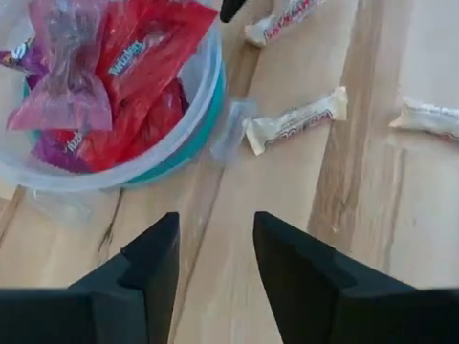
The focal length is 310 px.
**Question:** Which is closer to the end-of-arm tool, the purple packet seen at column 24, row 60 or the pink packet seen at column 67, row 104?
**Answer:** the pink packet

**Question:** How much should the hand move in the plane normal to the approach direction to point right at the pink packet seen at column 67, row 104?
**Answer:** left by 84 mm, then up by 31 mm

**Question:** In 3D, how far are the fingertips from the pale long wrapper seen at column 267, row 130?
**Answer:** 164 mm

